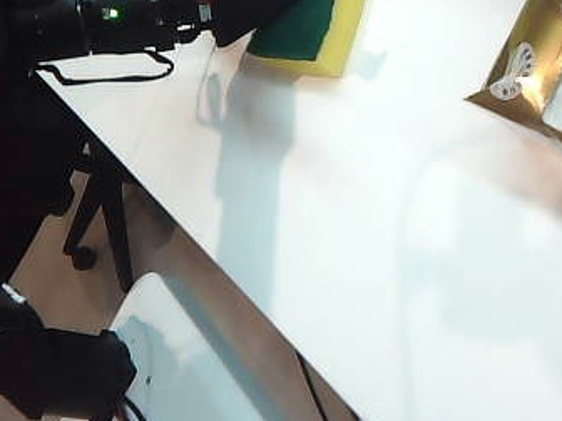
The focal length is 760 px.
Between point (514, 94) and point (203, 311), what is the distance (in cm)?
33.2

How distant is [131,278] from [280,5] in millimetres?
1739

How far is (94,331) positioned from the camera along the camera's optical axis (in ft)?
7.590

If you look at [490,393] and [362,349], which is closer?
[490,393]

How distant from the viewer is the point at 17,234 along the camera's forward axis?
1.858m

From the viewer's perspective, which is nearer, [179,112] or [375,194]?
[375,194]

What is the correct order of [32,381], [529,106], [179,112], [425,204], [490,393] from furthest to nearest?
[179,112]
[32,381]
[425,204]
[490,393]
[529,106]

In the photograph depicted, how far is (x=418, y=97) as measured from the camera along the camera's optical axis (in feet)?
1.385

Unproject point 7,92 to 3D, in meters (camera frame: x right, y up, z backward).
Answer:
(-0.645, 0.277, -1.762)

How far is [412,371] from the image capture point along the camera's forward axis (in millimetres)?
386

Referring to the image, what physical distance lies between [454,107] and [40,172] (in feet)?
5.164

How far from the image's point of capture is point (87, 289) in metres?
2.414

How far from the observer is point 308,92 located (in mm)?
495

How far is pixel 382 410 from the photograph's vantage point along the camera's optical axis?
1.297ft

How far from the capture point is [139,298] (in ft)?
1.959

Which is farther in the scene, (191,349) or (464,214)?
(191,349)

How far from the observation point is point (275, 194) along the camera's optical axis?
49.7 cm

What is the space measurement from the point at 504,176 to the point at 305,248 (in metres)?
0.138

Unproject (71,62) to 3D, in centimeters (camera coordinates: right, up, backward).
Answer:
(-22.9, 16.1, -81.2)

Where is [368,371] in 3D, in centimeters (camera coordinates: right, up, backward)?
(4.6, -8.4, -40.7)

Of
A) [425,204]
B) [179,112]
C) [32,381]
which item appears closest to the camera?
[425,204]

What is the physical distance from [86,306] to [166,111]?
1884mm
